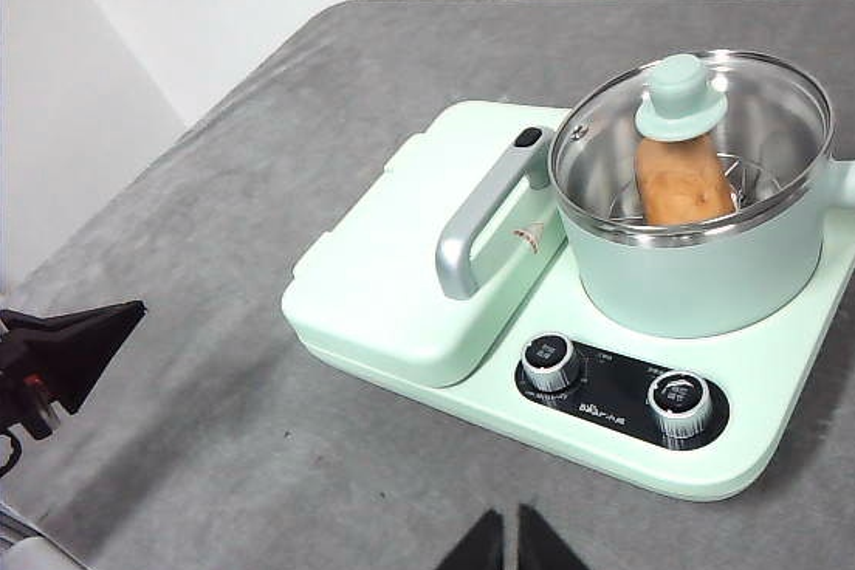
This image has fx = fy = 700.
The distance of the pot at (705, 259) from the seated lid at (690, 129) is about 71mm.
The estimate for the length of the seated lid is 152mm.
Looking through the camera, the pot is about 369mm away.
